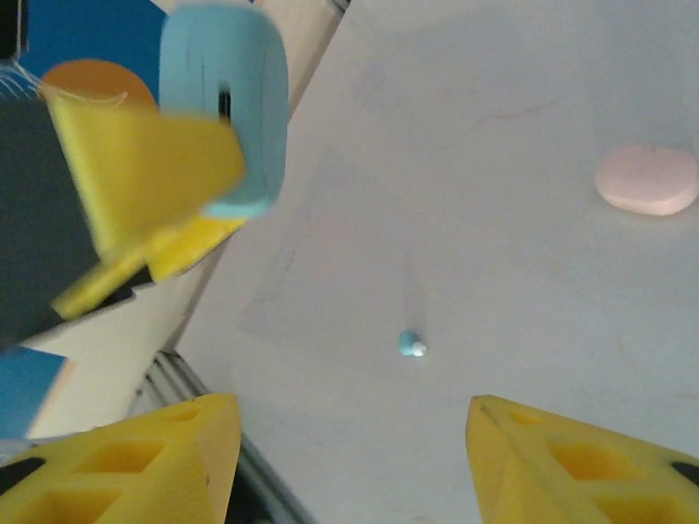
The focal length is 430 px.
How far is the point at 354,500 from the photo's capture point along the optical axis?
0.35m

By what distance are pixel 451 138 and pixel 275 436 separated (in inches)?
14.33

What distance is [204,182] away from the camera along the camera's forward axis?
0.330 feet

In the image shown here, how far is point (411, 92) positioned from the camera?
52.6cm

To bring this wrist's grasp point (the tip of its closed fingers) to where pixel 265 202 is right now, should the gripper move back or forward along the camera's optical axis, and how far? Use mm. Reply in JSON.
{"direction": "forward", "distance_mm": 22}

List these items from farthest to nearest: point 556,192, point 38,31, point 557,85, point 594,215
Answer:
point 38,31 → point 557,85 → point 556,192 → point 594,215

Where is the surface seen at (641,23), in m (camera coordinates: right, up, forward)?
(0.240, 0.193, 0.345)

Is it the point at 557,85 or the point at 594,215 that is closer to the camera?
the point at 594,215

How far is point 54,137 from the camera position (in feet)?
0.28

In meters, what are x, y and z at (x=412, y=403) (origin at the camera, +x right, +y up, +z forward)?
(0.055, -0.118, 0.353)

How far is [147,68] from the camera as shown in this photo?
0.64m

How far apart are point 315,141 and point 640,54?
16.50 inches

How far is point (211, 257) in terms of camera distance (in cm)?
75.8

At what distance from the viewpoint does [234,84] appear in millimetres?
105

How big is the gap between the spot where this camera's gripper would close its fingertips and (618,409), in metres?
0.23

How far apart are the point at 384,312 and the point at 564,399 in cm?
17.7

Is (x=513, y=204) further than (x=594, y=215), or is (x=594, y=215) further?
(x=513, y=204)

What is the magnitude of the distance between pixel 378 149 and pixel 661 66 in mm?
287

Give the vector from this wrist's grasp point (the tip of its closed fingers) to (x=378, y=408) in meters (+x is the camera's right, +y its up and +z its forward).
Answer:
(0.027, -0.096, 0.281)

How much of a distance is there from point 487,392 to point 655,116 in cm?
23.5

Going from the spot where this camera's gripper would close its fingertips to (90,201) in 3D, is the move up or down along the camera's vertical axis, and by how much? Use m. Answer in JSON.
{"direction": "up", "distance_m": 0.046}

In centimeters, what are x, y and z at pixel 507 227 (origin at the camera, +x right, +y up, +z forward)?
(13.5, 2.7, 35.7)

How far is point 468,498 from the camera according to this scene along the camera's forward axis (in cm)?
29.4

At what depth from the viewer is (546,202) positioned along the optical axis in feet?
1.12

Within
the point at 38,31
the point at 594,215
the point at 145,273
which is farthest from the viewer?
the point at 38,31

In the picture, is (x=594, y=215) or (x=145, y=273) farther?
(x=594, y=215)

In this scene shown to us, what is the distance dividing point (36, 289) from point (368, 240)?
1.287 ft
